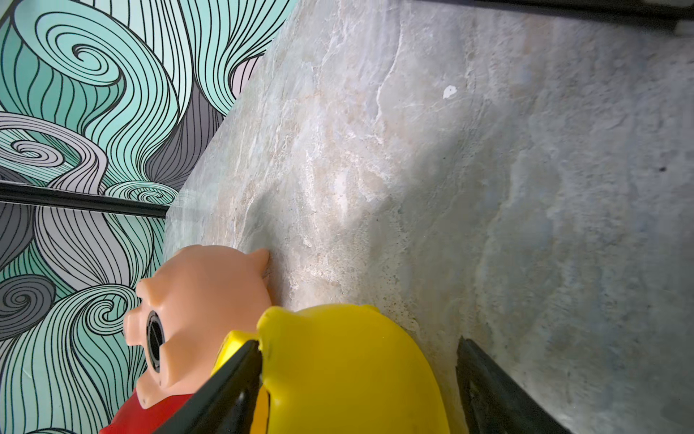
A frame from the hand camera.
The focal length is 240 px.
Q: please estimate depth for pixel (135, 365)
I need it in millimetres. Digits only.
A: 607
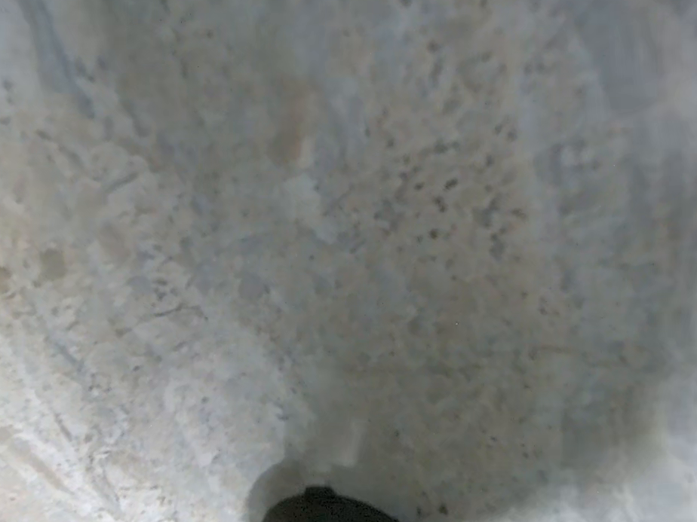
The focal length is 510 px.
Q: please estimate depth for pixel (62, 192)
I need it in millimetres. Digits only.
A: 74
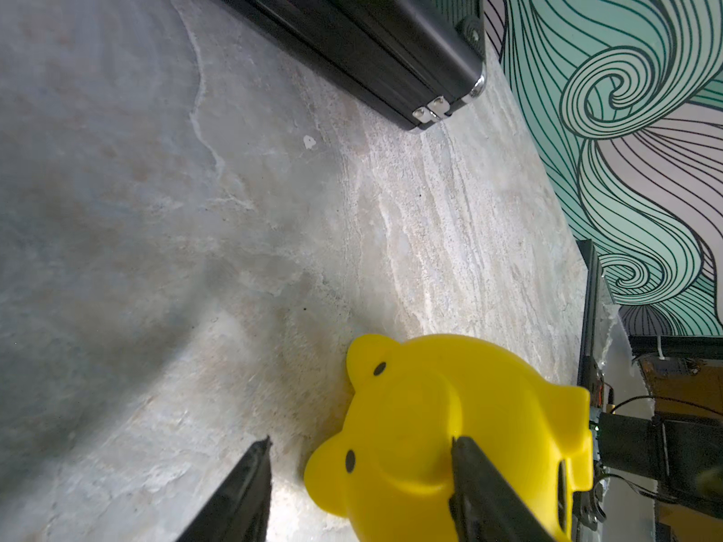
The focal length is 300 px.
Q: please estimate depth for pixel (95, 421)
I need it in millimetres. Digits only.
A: 104
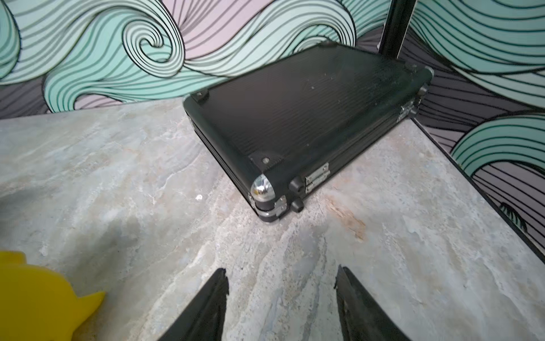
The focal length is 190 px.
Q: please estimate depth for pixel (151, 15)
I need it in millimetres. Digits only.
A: 354
